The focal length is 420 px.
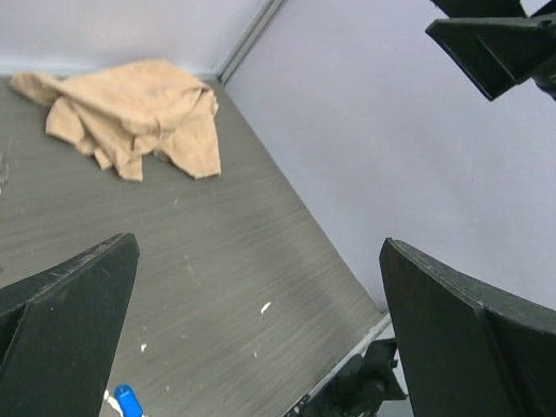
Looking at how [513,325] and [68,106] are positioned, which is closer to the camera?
[513,325]

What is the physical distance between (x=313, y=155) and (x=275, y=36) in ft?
0.991

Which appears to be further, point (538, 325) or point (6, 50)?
point (6, 50)

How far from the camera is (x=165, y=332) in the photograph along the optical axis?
60.2 cm

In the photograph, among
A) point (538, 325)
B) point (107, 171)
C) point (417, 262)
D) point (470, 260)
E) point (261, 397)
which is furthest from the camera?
point (470, 260)

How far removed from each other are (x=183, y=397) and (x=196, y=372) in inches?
1.56

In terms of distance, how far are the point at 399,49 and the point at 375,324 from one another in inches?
22.41

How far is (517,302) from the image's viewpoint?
0.090 meters

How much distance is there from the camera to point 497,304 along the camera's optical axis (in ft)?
0.284

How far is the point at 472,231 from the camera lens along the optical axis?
83.5 cm

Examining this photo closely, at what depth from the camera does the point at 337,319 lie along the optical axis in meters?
0.836

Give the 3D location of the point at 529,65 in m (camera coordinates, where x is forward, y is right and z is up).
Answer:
(0.331, 0.199, 0.113)

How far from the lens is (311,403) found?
2.221 ft

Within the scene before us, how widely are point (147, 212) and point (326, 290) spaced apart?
0.391 m

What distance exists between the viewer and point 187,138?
843 mm

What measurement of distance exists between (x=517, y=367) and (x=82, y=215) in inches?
25.42

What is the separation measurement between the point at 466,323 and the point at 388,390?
1.960 ft

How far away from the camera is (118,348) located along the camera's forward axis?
0.550 meters

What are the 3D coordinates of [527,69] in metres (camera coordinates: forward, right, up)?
(0.333, 0.198, 0.110)

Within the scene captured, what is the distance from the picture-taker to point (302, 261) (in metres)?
0.869

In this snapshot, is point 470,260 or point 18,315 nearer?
point 18,315

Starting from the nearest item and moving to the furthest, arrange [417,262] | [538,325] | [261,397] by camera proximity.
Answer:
[538,325], [417,262], [261,397]

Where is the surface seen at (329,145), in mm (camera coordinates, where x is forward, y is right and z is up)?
(976, 119, 147)
